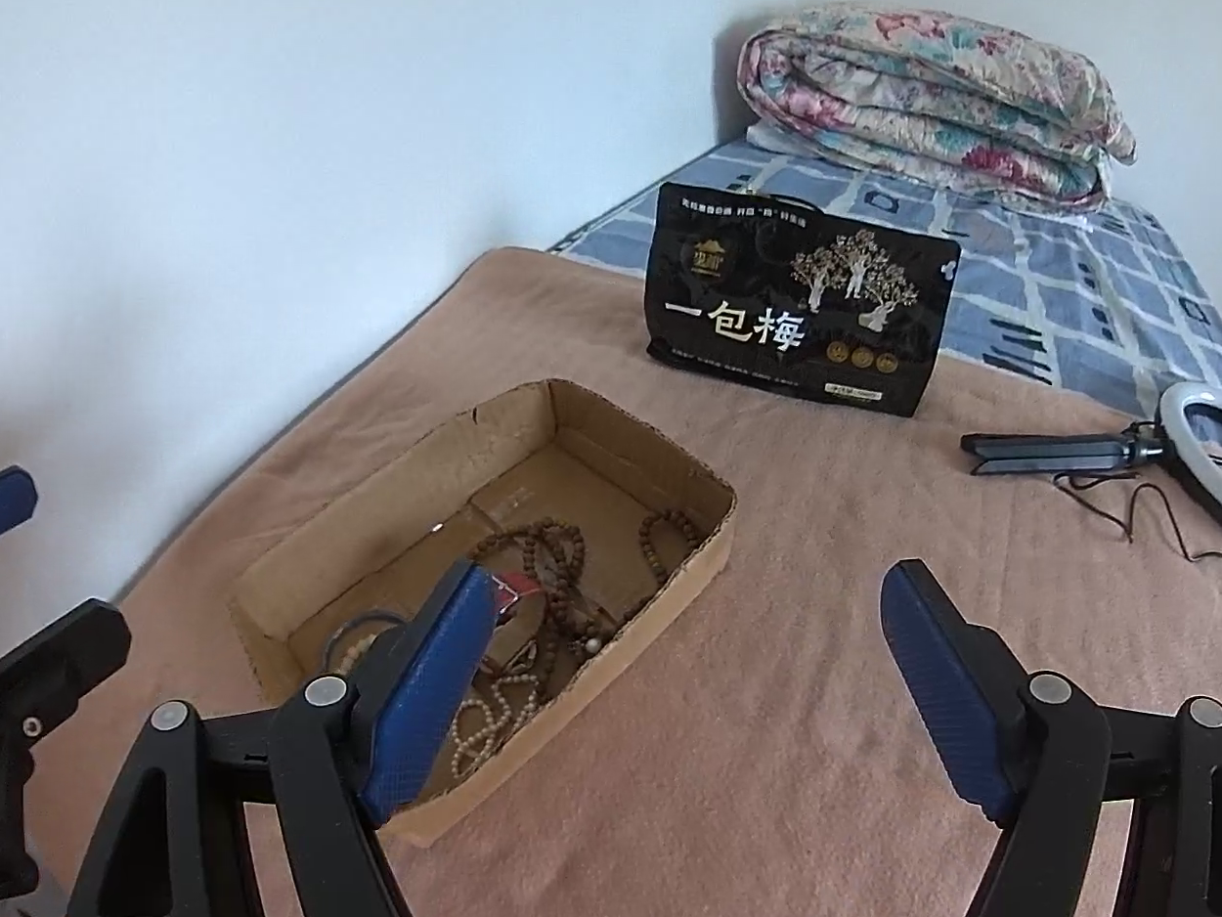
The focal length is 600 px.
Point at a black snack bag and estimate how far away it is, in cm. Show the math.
Pixel: (789, 296)
Opposite edges: (648, 263), (941, 332)
Apparent size = sqrt((941 - 648)^2 + (332 - 263)^2) = 301 px
True size: about 23.3 cm
Distance = focal length * true size / apparent size = 600 * 23.3 / 301 = 46.4 cm
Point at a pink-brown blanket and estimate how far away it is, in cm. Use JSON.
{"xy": [746, 840], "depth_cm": 23.0}
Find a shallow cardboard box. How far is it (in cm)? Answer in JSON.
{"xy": [540, 451], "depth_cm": 41.5}
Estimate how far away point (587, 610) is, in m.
0.322
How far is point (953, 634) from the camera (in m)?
0.086
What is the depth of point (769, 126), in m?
1.033
